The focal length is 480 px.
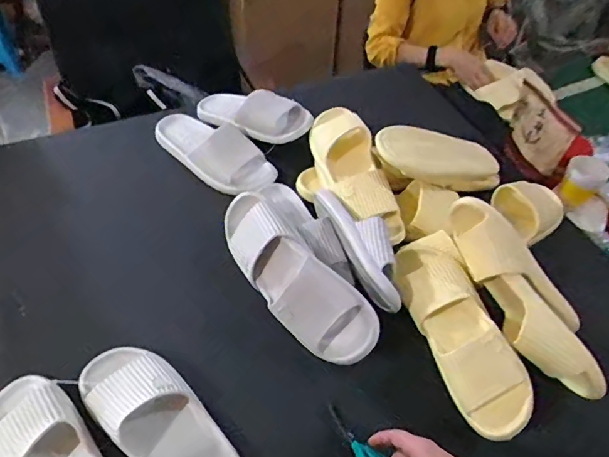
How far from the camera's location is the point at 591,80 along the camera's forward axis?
1.50 metres

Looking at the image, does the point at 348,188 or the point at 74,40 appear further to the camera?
the point at 74,40

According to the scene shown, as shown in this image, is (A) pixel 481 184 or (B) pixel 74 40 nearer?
(A) pixel 481 184

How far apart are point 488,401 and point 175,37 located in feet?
4.19

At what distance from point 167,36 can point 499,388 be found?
4.210 feet

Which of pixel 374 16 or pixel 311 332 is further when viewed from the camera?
pixel 374 16

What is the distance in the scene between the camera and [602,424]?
0.64 meters

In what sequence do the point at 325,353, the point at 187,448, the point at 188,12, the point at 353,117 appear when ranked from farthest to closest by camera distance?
the point at 188,12 → the point at 353,117 → the point at 325,353 → the point at 187,448

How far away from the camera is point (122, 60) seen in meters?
1.41

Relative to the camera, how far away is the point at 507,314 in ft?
2.43

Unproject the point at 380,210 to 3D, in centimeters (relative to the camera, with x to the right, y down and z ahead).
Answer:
(13.1, -3.1, 82.4)

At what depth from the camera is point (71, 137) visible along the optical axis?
1259mm

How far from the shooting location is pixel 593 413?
25.33 inches

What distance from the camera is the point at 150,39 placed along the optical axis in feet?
4.60

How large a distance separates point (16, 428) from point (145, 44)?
3.739 feet

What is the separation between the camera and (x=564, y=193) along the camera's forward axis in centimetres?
93.1

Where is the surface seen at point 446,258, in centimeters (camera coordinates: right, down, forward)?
(22.3, 4.8, 74.9)

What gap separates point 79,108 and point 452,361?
4.043ft

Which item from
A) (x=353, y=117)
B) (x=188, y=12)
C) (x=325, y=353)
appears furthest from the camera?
(x=188, y=12)

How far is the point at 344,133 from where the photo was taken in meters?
0.90

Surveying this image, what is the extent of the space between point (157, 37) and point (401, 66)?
73.7 centimetres

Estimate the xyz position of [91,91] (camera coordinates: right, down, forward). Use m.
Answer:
(-0.647, -0.416, 1.448)

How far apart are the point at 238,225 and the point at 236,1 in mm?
1918
